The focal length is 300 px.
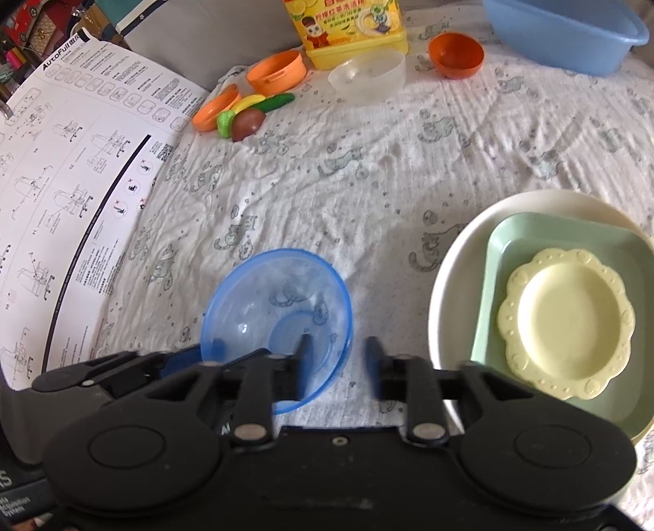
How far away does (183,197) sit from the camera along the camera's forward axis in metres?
0.359

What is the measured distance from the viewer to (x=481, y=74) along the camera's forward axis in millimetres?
280

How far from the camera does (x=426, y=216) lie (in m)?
0.225

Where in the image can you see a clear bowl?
[368,73]

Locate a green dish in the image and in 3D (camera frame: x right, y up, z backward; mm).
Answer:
(495, 261), at (100, 5, -177)

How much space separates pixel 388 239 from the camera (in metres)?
0.225

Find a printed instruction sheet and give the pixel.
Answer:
[61, 196]

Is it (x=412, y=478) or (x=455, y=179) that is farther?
(x=455, y=179)

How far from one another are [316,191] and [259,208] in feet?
0.201

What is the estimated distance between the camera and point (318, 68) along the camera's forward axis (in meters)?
0.390

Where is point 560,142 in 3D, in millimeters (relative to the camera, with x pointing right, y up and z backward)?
(207, 119, -209)

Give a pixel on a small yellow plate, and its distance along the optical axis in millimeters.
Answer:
[565,322], 148 millimeters

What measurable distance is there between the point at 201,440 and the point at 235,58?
0.704 meters

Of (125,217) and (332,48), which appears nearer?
(332,48)

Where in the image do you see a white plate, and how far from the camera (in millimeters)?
(454, 261), 184 millimeters

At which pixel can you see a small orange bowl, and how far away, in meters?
(456, 53), 0.274 meters

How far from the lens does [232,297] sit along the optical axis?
0.600 feet

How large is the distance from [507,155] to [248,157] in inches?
10.97

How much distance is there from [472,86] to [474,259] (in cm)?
23.2

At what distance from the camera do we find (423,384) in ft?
0.252

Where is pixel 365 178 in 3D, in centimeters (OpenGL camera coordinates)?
(2.3, 8.1, -26.1)

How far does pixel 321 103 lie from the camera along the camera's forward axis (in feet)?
1.126

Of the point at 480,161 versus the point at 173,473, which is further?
the point at 480,161
